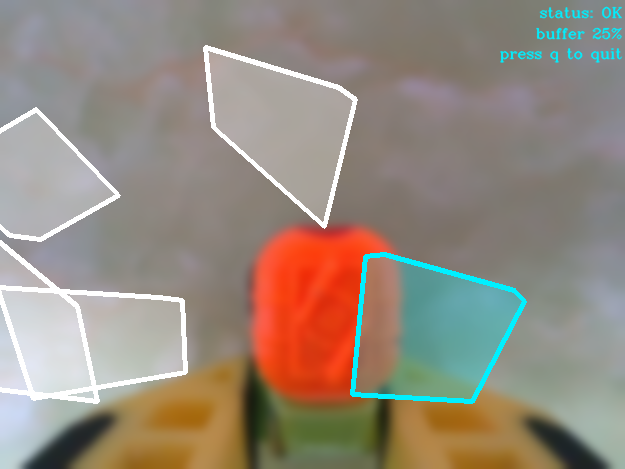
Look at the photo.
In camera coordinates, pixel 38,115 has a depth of 4 in.
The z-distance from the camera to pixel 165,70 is 4 in.
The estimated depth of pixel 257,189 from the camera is 4 in.
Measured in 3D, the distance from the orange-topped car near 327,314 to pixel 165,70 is 3 in.
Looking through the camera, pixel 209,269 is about 4 in away.
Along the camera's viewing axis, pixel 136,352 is 4 in out.
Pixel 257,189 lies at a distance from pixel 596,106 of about 3 in.
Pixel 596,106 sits 4 in from the camera.
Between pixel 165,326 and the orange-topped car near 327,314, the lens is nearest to the orange-topped car near 327,314.
